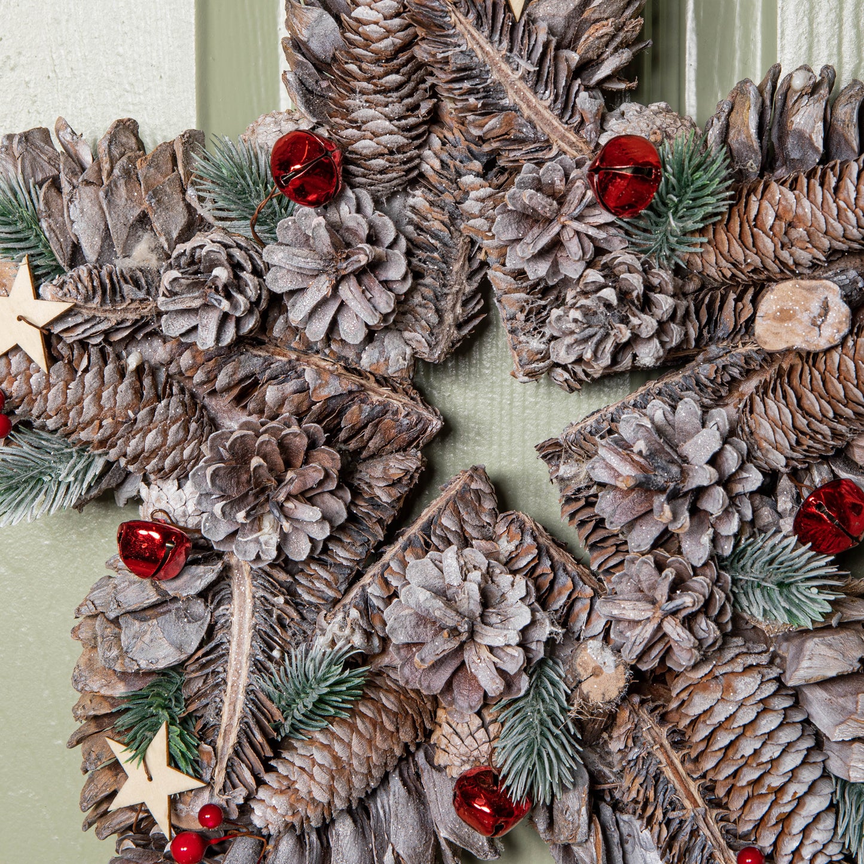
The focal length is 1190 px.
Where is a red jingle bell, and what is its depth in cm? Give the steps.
Location: (625, 174)
Opposite edges: (615, 215), (636, 135)
Apparent size = √((636 − 615)² + (215 − 135)²) = 83 px
Actual size ≈ 2.3 cm
Depth = focal length × actual size ÷ apparent size = 1190 × 2.3 ÷ 83 = 33.0 cm
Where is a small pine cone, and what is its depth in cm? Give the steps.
Location: (342, 757)
Opposite edges: (256, 824), (425, 696)
Apparent size = √((425 − 256)² + (824 − 696)²) = 212 px
Actual size ≈ 6.1 cm
Depth = focal length × actual size ÷ apparent size = 1190 × 6.1 ÷ 212 = 34.2 cm
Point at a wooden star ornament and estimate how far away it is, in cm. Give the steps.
Location: (151, 780)
Opposite edges: (124, 744), (170, 838)
Apparent size = √((170 − 124)² + (838 − 744)²) = 105 px
Actual size ≈ 3.0 cm
Depth = focal length × actual size ÷ apparent size = 1190 × 3.0 ÷ 105 = 34.0 cm
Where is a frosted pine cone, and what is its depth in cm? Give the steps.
Location: (675, 479)
Opposite edges: (600, 445), (751, 514)
Apparent size = √((751 − 600)² + (514 − 445)²) = 166 px
Actual size ≈ 4.7 cm
Depth = focal length × actual size ÷ apparent size = 1190 × 4.7 ÷ 166 = 33.7 cm
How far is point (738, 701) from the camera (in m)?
0.33
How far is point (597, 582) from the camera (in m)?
0.36
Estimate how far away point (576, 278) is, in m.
0.34
